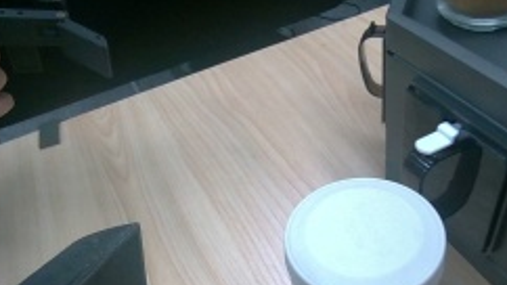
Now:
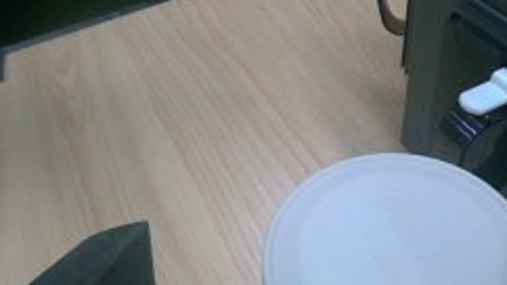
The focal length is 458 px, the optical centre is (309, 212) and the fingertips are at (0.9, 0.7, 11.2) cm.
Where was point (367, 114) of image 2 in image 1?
[358, 159]
